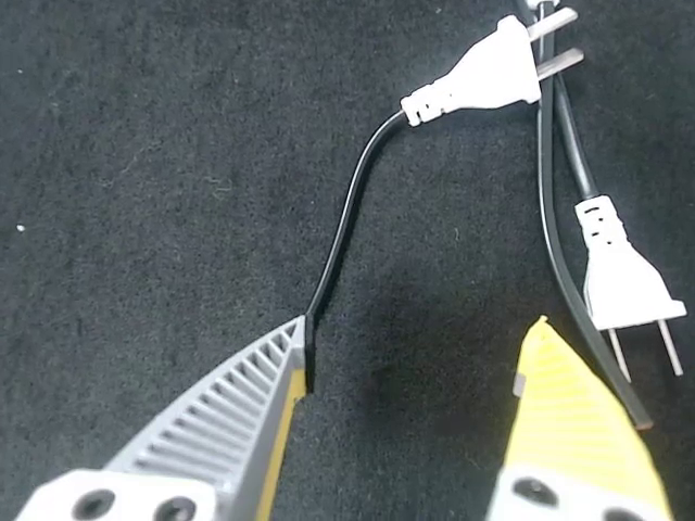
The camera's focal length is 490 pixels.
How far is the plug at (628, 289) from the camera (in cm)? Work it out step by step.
Real span ~ 2.1 cm
Edge pixels: (590, 312), (658, 272)
Span in the image = sqrt((658 - 590)**2 + (312 - 272)**2) = 79 px
Distance from the camera = focal length * real span / span in the image = 490 * 2.1 / 79 = 13.0 cm
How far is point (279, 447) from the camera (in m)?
0.099
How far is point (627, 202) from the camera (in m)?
0.151
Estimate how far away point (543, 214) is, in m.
0.151
